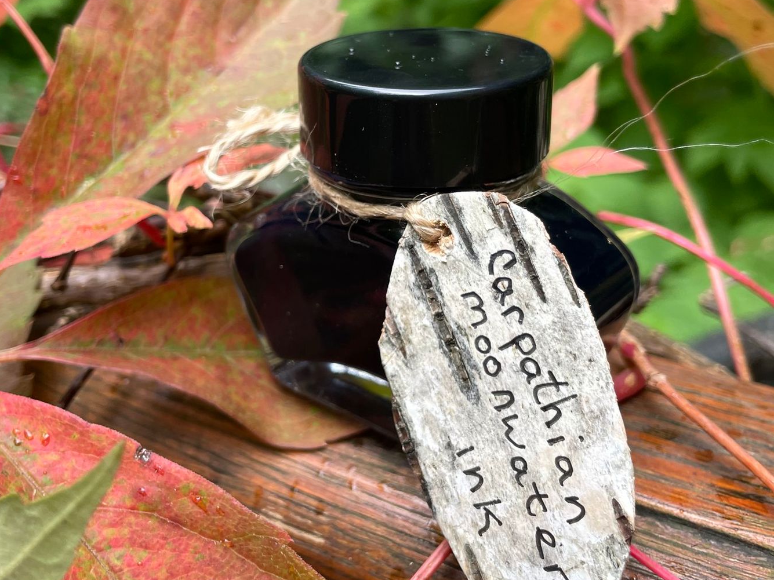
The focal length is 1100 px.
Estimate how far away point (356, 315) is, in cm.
16.8
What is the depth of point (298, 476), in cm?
17.7
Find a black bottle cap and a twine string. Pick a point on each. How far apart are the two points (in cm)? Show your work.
Black bottle cap: pixel (424, 110), depth: about 14.8 cm
Twine string: pixel (320, 186), depth: about 16.5 cm
Gap in the image plane: about 1.7 cm
Depth gap = 16.5 - 14.8 = 1.7 cm
Distance = sqrt(gap in the image plane^2 + depth gap^2) = sqrt(1.7^2 + 1.7^2) = 2.4 cm
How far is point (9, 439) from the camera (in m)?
0.150
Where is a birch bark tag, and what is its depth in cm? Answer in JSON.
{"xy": [512, 415], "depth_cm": 14.8}
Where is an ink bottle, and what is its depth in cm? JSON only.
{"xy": [403, 157], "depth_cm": 15.1}
